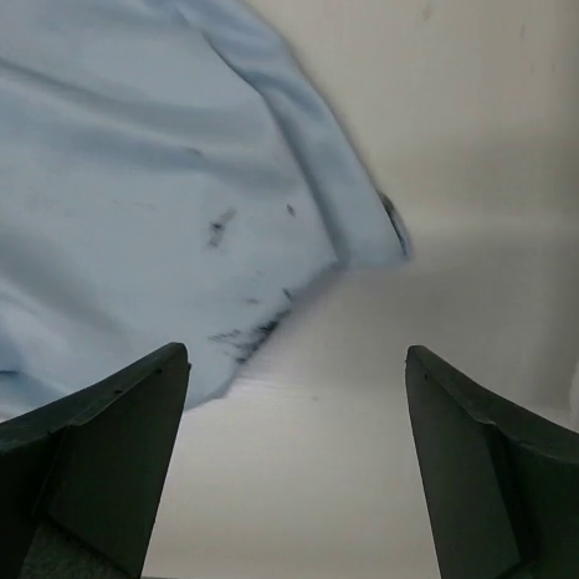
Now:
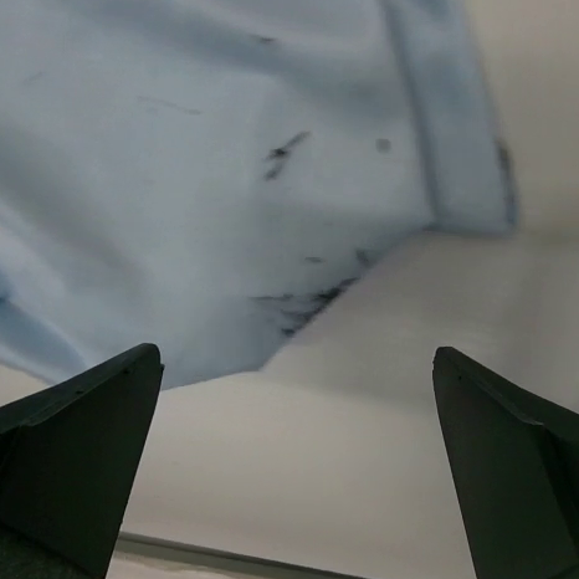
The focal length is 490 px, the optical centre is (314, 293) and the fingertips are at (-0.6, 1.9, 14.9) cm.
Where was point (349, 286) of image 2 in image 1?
[283, 319]
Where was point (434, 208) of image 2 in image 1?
[336, 251]
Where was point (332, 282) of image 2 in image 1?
[269, 316]
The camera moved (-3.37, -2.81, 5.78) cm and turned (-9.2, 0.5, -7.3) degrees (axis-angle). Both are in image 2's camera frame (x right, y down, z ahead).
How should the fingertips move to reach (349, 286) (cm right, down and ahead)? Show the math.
Same point in image 1: (283, 319)
Lens distortion: small
Without the rotation = (283, 319) rotated by (9.2, -0.5, 7.3) degrees = (281, 236)
Parallax in x = 281 - 349 = -68 px
Pixels from centre = 281 - 314 = -33 px
Depth = (focal length × move right - pixels from centre × move ahead) / parallax = (490 × (-3.37) - (-33) × 5.78) / (-68) = (-1651.3 - (-190.74)) / (-68) = -1460.56 / (-68) = 21.5 cm
Right of the camera = (x - centre x) × depth / focal length = (349 - 314) × 21.5 / 490 = 1.5 cm
Down from the camera = (y - centre y) × depth / focal length = (286 - 293) × 21.5 / 490 = -0.3 cm
Offset = (right, down, depth) - fingertips = (1.5, -0.3, 21.5) - (-0.6, 1.9, 14.9) = (2.1, -2.2, 6.6) cm
If I closed now, would that point be between the fingertips? no
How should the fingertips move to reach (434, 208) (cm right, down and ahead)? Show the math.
Same point in image 1: (336, 251)
Lens distortion: small
Without the rotation = (336, 251) rotated by (9.2, -0.5, 7.3) degrees = (343, 173)
Parallax in x = 343 - 434 = -91 px
Pixels from centre = 343 - 314 = 29 px
Depth = (focal length × move right - pixels from centre × move ahead) / parallax = (490 × (-3.37) - 29 × 5.78) / (-91) = (-1651.3 - 167.62) / (-91) = -1818.92 / (-91) = 20.0 cm
Right of the camera = (x - centre x) × depth / focal length = (434 - 314) × 20.0 / 490 = 4.9 cm
Down from the camera = (y - centre y) × depth / focal length = (208 - 293) × 20.0 / 490 = -3.5 cm
Offset = (right, down, depth) - fingertips = (4.9, -3.5, 20.0) - (-0.6, 1.9, 14.9) = (5.5, -5.4, 5.1) cm
If I closed now, would that point be between the fingertips? no
